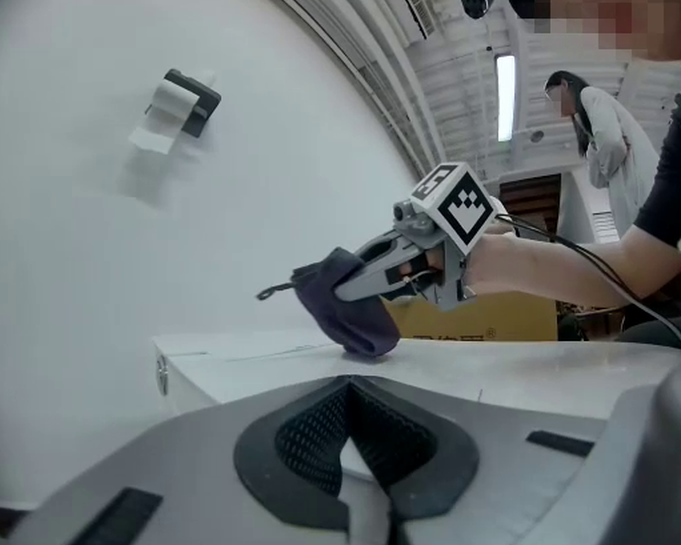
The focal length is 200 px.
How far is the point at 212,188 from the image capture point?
485 millimetres

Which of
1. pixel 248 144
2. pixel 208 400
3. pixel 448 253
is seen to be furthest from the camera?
pixel 248 144

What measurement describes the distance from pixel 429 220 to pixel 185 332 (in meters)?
0.538

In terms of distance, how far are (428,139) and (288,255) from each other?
248.7cm

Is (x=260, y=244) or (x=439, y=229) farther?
(x=260, y=244)

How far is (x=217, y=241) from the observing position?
0.493 metres

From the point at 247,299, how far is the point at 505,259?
1.923ft

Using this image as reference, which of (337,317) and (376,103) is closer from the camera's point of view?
(337,317)

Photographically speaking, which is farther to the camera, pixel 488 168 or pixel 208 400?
pixel 488 168

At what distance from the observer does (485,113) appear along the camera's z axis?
65.37 inches

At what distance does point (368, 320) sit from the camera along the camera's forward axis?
9.18 inches

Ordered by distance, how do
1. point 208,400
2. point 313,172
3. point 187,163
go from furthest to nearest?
point 313,172
point 187,163
point 208,400

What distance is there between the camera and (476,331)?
574mm

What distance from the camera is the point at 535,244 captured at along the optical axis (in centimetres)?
18.5

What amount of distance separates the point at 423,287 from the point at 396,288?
41mm

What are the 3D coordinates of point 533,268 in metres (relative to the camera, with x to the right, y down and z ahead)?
(0.236, -0.007, 0.187)

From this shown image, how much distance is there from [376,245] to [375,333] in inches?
4.35

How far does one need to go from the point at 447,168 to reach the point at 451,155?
307.9 centimetres

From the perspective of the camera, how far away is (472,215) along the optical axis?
6.63 inches

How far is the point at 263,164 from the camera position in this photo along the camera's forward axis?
0.625 m

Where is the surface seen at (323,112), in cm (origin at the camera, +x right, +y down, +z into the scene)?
(-10.1, -87.1, 93.5)

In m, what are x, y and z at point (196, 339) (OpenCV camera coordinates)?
(-0.231, 0.104, 0.275)

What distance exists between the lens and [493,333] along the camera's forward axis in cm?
54.0
